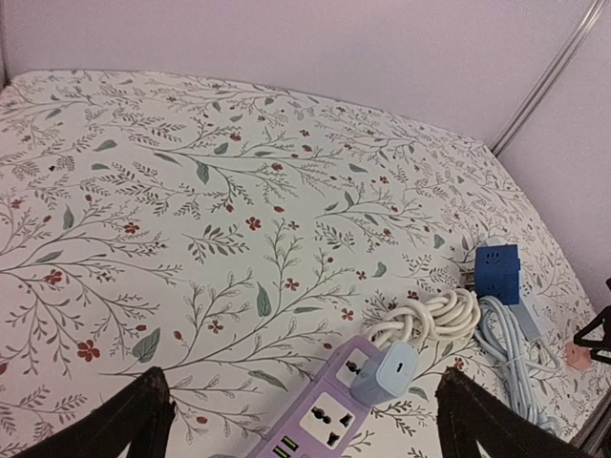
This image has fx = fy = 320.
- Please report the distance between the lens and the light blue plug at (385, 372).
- About 0.204 metres
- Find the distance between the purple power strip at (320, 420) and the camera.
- About 0.207 metres
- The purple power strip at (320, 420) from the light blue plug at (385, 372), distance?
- About 0.060 metres
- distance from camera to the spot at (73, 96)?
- About 0.377 metres
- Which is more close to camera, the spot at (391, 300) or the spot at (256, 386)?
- The spot at (256, 386)
